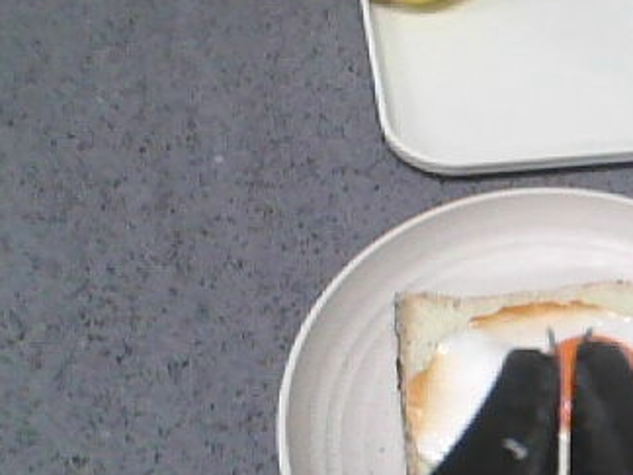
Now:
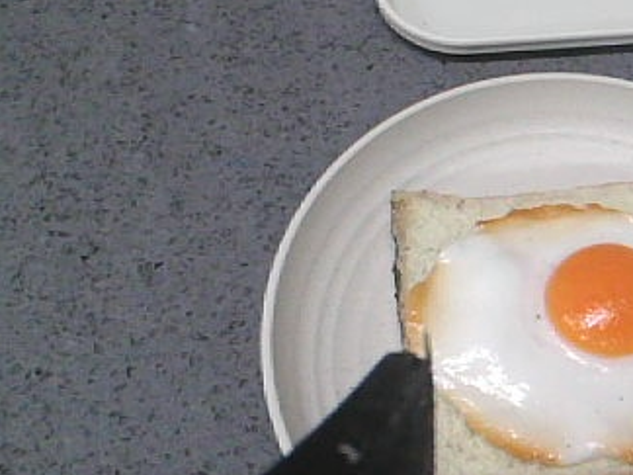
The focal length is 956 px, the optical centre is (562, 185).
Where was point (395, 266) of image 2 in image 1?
[398, 359]
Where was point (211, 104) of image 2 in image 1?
[235, 223]
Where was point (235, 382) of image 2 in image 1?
[252, 466]
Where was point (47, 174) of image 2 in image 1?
[88, 287]
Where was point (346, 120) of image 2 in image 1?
[355, 234]
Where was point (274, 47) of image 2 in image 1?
[292, 173]
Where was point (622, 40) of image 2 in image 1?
[602, 159]
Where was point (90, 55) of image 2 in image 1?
[129, 183]
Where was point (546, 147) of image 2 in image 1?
[534, 253]
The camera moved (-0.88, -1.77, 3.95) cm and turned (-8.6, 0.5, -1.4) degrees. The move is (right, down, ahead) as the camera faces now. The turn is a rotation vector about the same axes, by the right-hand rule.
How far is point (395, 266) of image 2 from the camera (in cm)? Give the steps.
Same point in image 1: (398, 359)
Lens distortion: small
With the camera's turn undone = (398, 359) rotated by (8.6, -0.5, 1.4) degrees = (390, 210)
Parallax in y = 210 - 266 = -56 px
Pixels from centre = 210 - 185 = 25 px
Depth = (focal length · move down - pixels from centre · move ahead) / parallax = (956 · (-1.77) - 25 · 3.95) / (-56) = (-1692.12 - 98.75) / (-56) = -1790.87 / (-56) = 32.0 cm
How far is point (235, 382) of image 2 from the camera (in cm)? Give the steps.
Same point in image 1: (252, 466)
Lens distortion: small
With the camera's turn undone = (252, 466) rotated by (8.6, -0.5, 1.4) degrees = (248, 309)
Parallax in y = 309 - 382 = -73 px
Pixels from centre = 309 - 185 = 124 px
Depth = (focal length · move down - pixels from centre · move ahead) / parallax = (956 · (-1.77) - 124 · 3.95) / (-73) = (-1692.12 - 489.8) / (-73) = -2181.92 / (-73) = 29.9 cm
